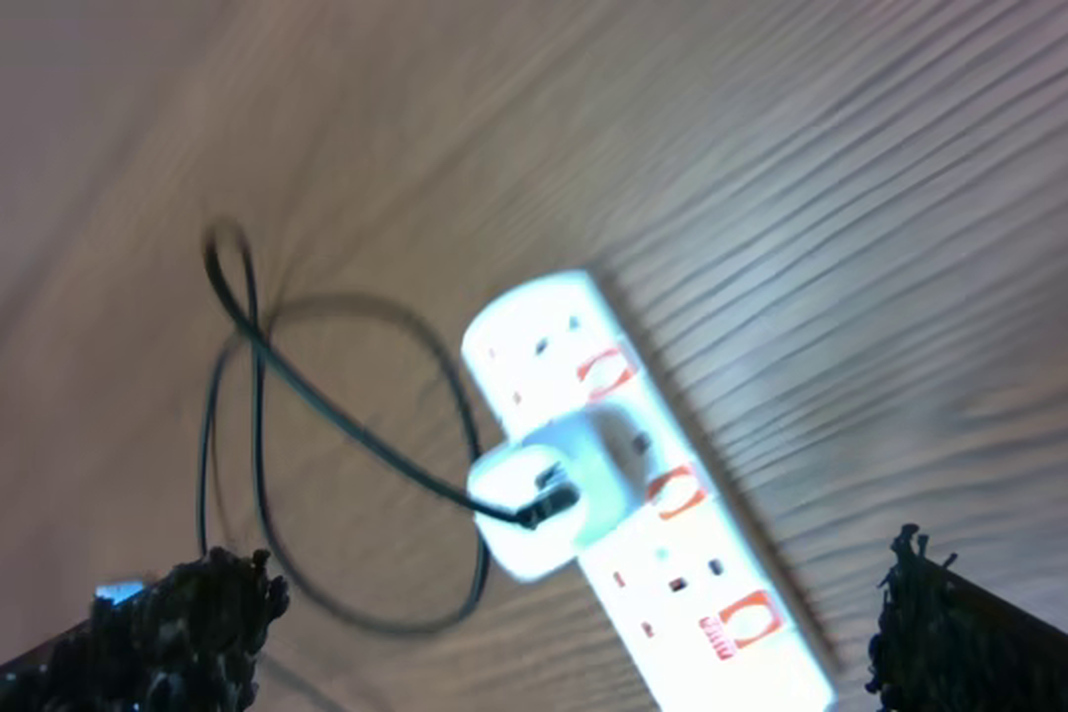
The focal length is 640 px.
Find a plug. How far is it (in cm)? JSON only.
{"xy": [556, 475], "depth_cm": 22.7}
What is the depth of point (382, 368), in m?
0.34
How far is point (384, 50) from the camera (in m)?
0.32
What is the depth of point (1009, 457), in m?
0.22
